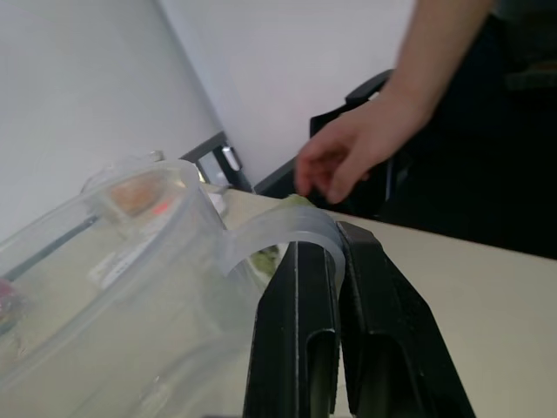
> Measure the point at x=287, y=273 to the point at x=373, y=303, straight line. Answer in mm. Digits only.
18
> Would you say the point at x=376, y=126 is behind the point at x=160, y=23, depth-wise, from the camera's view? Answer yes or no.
No
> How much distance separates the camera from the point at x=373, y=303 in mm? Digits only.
64
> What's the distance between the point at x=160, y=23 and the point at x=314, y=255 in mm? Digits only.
957
